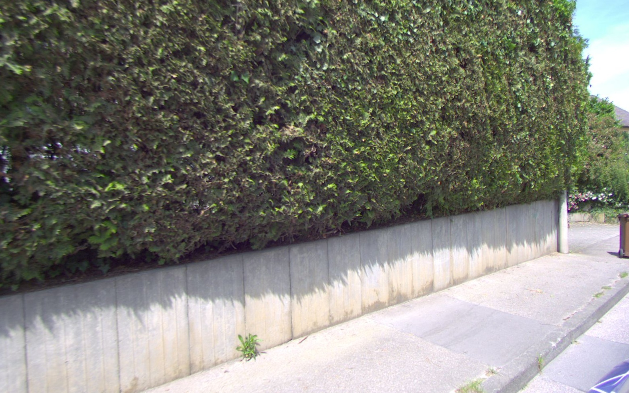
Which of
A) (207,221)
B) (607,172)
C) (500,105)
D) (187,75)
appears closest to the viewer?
(187,75)

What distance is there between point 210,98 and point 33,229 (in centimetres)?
126

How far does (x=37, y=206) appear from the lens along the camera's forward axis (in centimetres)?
205

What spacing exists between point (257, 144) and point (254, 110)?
0.25 meters

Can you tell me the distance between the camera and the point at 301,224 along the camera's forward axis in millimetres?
3486

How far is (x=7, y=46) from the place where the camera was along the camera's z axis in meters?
1.77

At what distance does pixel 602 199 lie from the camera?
18798 millimetres

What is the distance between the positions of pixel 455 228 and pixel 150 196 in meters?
4.42

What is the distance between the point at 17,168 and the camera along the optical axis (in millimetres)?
1965

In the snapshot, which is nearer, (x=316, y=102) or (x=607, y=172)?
(x=316, y=102)

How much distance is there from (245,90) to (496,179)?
4.56 m

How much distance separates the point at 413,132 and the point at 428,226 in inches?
54.3

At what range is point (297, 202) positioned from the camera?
3294 millimetres

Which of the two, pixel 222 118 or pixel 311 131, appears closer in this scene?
pixel 222 118

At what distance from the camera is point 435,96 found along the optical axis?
14.8ft

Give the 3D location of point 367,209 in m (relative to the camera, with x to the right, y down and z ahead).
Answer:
(0.54, 0.13, 4.16)

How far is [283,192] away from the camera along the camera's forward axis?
3.16m

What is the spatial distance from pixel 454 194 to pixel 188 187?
150 inches

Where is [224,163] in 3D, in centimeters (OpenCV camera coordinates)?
(-63, -22, 272)

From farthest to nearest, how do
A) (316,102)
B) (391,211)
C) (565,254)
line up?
(565,254) > (391,211) > (316,102)

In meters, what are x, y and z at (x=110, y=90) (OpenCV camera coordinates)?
(-1.15, -0.57, 2.15)

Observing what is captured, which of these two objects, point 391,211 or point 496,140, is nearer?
point 391,211

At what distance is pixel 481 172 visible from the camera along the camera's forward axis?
5654 mm
